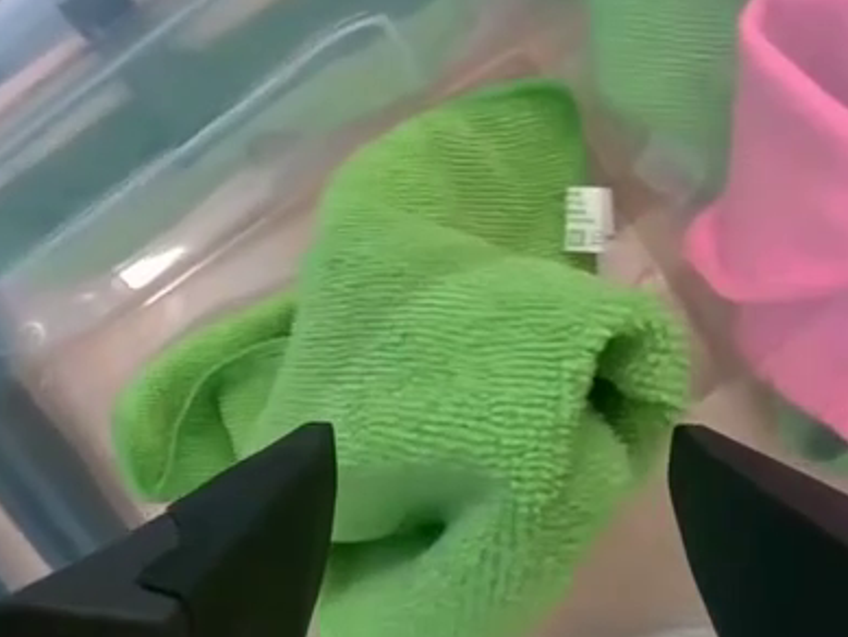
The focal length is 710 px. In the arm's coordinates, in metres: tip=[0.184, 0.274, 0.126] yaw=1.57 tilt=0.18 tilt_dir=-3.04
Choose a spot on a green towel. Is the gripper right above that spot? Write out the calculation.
Green towel: at (489, 367)
Going straight down, the gripper lands at: (502, 410)
Offset right in the picture: about -0.002 m
Offset up in the picture: about 0.007 m
Picture right, in the arm's axes = (cos(yaw), sin(yaw)) = (cos(1.57), sin(1.57)) = (0.001, 1.000)
Picture up, in the arm's axes = (-sin(yaw), cos(yaw)) = (-1.000, 0.001)
Move = offset right * picture right + offset up * picture up = -0.002 * (0.001, 1.000) + 0.007 * (-1.000, 0.001) = (-0.007, -0.002) m
Target = tip + move = (0.184, 0.274) + (-0.007, -0.002) = (0.177, 0.272) m
Distance to move = sqrt((-0.007)^2 + (-0.002)^2) = 0.007 m
Lined up (within 0.02 m)? 0.007 < 0.02, so yes
